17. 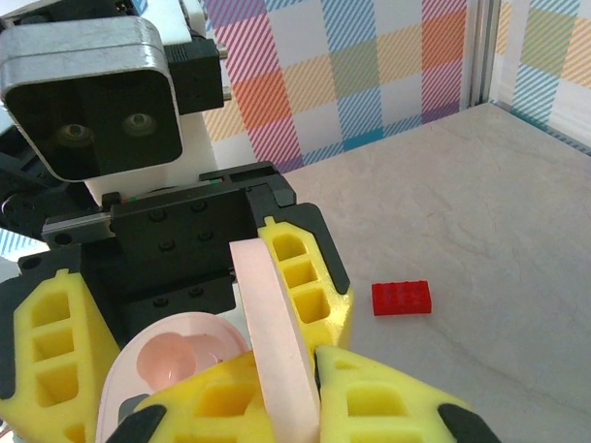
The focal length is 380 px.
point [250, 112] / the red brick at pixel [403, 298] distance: 41.8 centimetres
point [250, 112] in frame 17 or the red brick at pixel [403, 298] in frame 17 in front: the red brick at pixel [403, 298] in frame 17
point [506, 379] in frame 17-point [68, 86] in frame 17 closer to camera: point [68, 86] in frame 17
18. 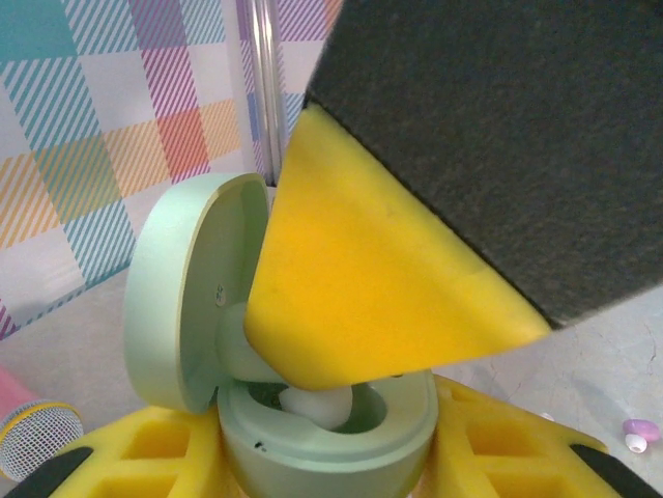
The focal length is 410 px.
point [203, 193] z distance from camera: 6.3 centimetres
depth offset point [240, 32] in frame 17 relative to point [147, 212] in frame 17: 44.2 centimetres
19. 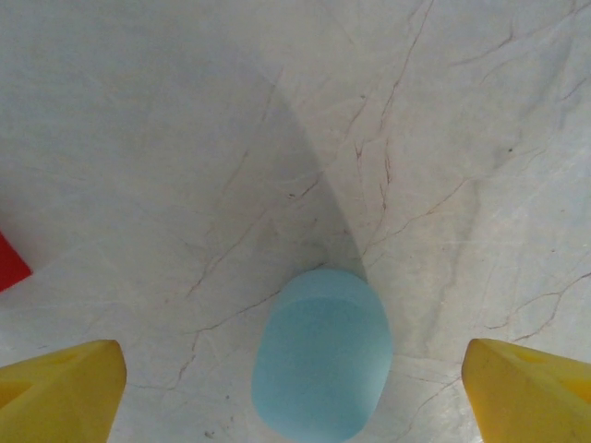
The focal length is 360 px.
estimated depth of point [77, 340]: 15.5 centimetres
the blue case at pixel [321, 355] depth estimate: 10.6 centimetres
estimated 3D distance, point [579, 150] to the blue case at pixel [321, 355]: 9.4 centimetres
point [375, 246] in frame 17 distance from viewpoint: 51.6 centimetres
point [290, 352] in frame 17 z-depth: 6.8 centimetres
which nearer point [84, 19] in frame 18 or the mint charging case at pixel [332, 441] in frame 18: the mint charging case at pixel [332, 441] in frame 18
